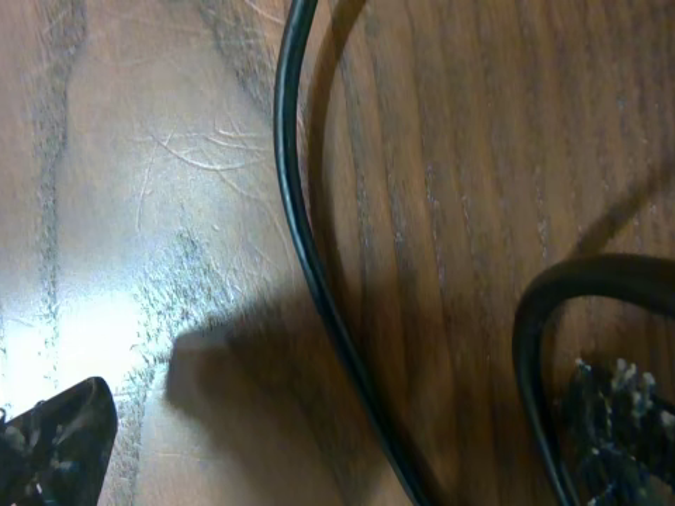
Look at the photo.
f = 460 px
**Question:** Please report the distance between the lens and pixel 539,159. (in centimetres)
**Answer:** Pixel 539,159 sits about 9 centimetres away.

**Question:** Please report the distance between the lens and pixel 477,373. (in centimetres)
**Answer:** Pixel 477,373 sits about 10 centimetres away.

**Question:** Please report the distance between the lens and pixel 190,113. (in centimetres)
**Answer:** Pixel 190,113 sits about 10 centimetres away.

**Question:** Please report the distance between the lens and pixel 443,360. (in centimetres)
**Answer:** Pixel 443,360 sits about 10 centimetres away.

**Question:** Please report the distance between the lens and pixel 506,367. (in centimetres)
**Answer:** Pixel 506,367 sits about 10 centimetres away.

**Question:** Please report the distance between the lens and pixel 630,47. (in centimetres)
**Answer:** Pixel 630,47 sits about 9 centimetres away.

